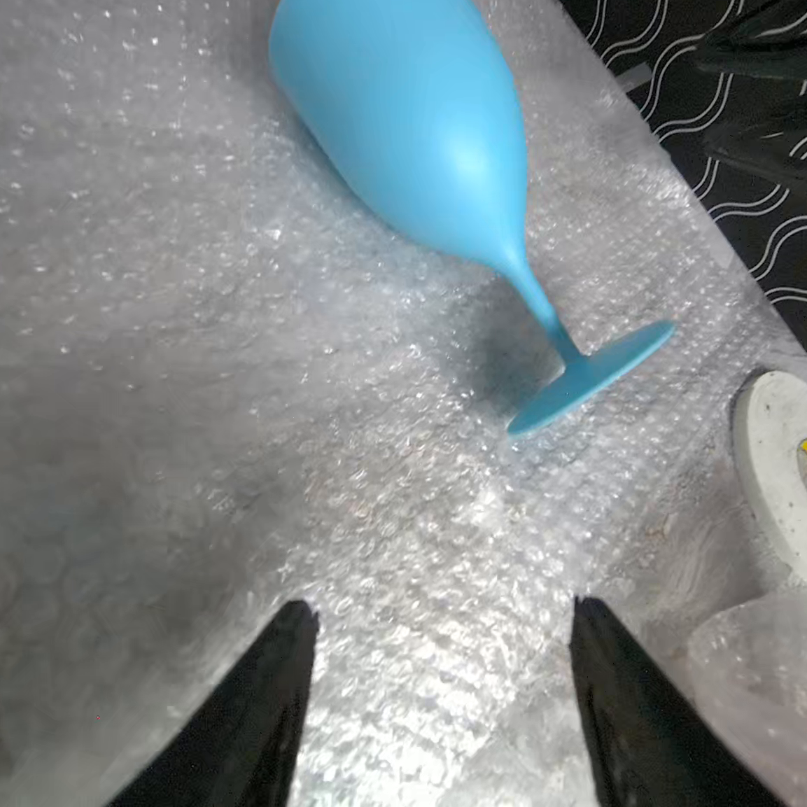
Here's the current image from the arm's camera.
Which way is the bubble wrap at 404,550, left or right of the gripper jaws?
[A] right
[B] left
B
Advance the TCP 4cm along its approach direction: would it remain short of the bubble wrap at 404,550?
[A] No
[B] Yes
B
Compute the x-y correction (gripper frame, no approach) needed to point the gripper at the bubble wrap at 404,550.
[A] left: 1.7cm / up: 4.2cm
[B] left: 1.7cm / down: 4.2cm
B
